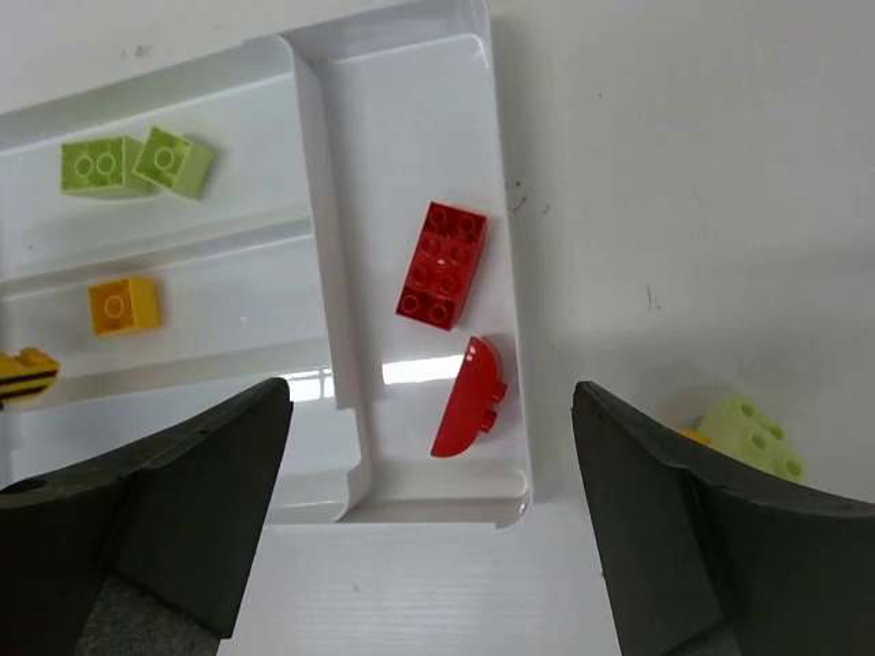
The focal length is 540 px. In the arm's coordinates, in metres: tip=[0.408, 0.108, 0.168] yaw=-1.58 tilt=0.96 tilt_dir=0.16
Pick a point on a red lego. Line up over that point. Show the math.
Red lego: pixel (454, 233)
Where the gripper would land: (494, 379)
Error right in the picture ≈ -0.023 m
Error up in the picture ≈ 0.076 m
Picture right, in the arm's axes = (cos(yaw), sin(yaw)) = (cos(-1.58), sin(-1.58)) = (-0.009, -1.000)
Picture up, in the arm's axes = (-sin(yaw), cos(yaw)) = (1.000, -0.009)
Move = error right × picture right + error up × picture up = -0.023 × (-0.009, -1.000) + 0.076 × (1.000, -0.009) = (0.076, 0.022) m
Goal = tip + move = (0.408, 0.108) + (0.076, 0.022) = (0.484, 0.130) m
Distance to move = √(0.076² + 0.022²) = 0.079 m
Lined up already (within 0.02 m)? 0.079 ≥ 0.02, so no
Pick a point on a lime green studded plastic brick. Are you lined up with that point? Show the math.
Lime green studded plastic brick: pixel (174, 163)
Where the gripper would land: (494, 379)
Error right in the picture ≈ -0.191 m
Error up in the picture ≈ 0.124 m
Picture right, in the arm's axes = (cos(yaw), sin(yaw)) = (cos(-1.58), sin(-1.58)) = (-0.009, -1.000)
Picture up, in the arm's axes = (-sin(yaw), cos(yaw)) = (1.000, -0.009)
Move = error right × picture right + error up × picture up = -0.191 × (-0.009, -1.000) + 0.124 × (1.000, -0.009) = (0.126, 0.190) m
Goal = tip + move = (0.408, 0.108) + (0.126, 0.190) = (0.534, 0.298) m
Distance to move = √(0.126² + 0.190²) = 0.228 m
Lined up (within 0.02 m)? 0.228 ≥ 0.02, so no
